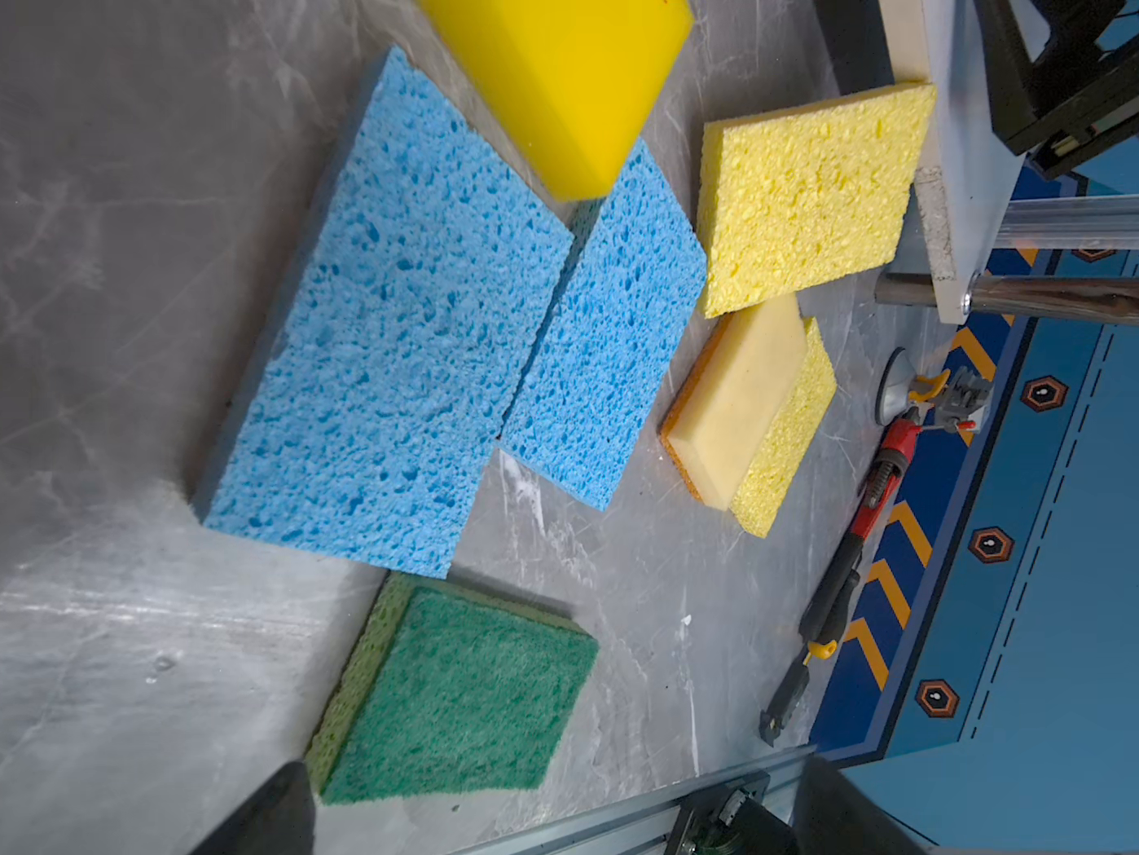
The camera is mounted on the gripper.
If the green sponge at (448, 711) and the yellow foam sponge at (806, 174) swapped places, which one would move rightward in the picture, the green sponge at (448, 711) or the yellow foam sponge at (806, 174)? the green sponge
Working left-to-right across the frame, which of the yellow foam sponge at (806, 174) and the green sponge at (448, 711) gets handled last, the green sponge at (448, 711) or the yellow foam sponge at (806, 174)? the yellow foam sponge
